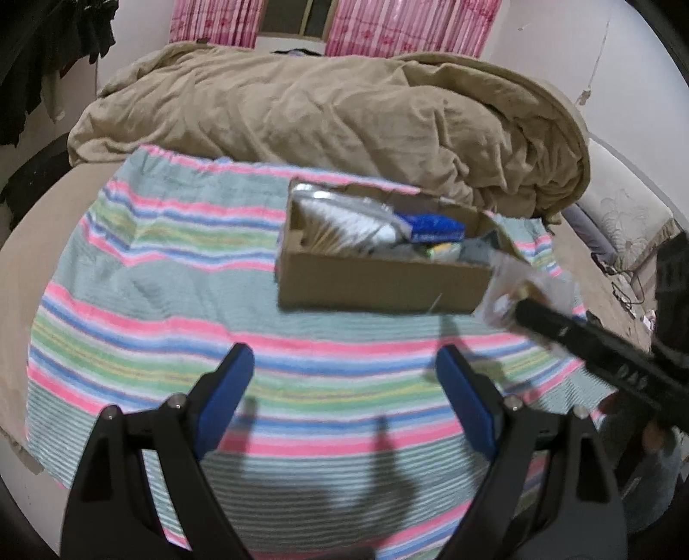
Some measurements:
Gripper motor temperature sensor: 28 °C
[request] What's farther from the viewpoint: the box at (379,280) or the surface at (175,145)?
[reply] surface at (175,145)
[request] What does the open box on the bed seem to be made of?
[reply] It seems to be made of cardboard.
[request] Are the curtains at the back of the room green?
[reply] No, they're pink.
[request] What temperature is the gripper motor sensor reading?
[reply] The gripper motor sensor is reading 28 °C.
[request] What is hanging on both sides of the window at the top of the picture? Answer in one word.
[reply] Curtains
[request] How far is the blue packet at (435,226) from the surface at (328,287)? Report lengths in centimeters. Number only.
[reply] 13.2
